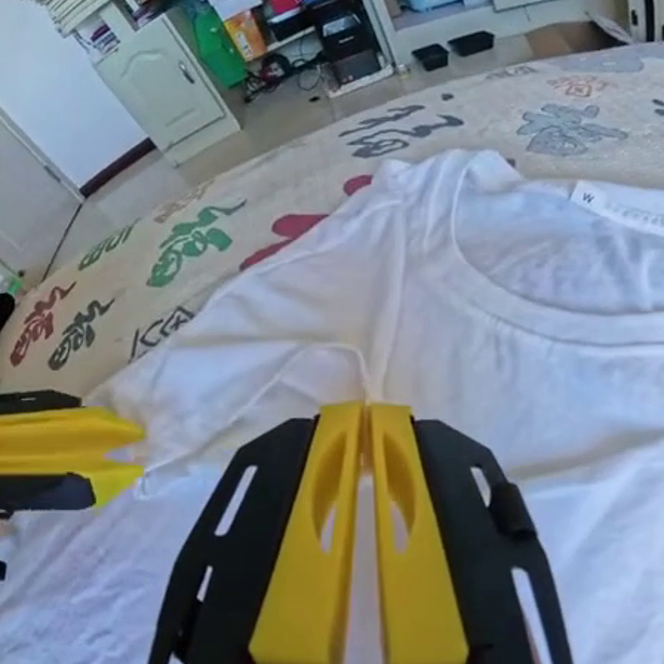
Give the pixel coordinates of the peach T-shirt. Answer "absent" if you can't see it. absent
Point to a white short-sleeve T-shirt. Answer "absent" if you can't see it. 601,436
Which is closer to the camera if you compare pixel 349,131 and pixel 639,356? In the comparison between pixel 349,131 and pixel 639,356, the closer to the camera is pixel 639,356.
